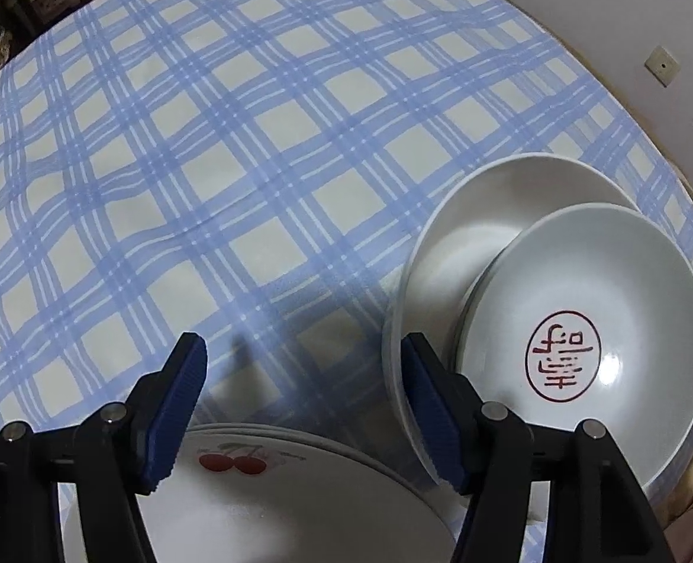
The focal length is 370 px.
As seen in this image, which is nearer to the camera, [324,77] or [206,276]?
[206,276]

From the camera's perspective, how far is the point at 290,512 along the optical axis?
0.462ft

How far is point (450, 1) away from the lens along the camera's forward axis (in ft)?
0.820

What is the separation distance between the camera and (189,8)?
0.719ft

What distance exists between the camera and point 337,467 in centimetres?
13.0

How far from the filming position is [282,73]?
0.663 ft

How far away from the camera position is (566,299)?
138 millimetres

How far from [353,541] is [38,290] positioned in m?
0.216

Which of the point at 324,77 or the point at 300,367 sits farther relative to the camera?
the point at 324,77

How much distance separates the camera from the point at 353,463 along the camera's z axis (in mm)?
128

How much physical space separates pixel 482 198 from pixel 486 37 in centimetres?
20.3

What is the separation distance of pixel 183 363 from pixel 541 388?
14.2 centimetres

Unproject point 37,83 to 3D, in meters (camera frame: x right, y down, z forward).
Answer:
(-0.265, -0.168, 0.195)

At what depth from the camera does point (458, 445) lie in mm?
73

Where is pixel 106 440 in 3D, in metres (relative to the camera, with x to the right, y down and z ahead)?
(-0.049, 0.036, 0.060)

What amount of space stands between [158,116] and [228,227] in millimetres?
97

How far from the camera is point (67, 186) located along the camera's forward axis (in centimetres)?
17.2

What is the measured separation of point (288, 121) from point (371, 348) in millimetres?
133

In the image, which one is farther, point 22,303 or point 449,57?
point 449,57

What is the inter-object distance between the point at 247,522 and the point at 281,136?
0.664 feet

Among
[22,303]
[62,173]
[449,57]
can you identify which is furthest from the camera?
[449,57]

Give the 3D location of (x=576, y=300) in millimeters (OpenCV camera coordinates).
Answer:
(101, 11, 138)

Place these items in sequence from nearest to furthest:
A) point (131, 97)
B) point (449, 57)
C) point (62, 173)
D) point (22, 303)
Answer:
point (22, 303), point (62, 173), point (131, 97), point (449, 57)
